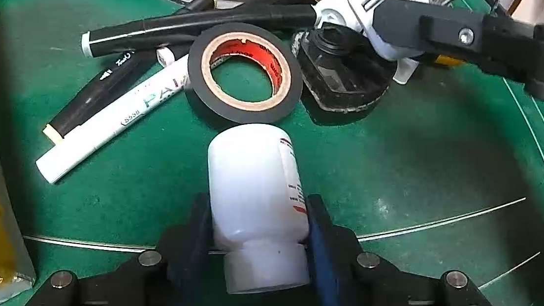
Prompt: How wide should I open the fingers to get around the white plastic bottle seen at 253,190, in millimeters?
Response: about 33mm

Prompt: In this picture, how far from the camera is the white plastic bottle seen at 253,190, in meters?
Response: about 0.100m

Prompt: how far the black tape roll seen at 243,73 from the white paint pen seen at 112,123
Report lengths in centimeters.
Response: about 8.1cm

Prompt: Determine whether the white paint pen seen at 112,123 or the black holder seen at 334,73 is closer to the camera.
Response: the white paint pen

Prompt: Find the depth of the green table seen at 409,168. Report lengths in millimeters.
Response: about 155mm

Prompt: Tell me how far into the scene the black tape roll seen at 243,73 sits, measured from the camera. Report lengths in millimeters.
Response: about 177mm

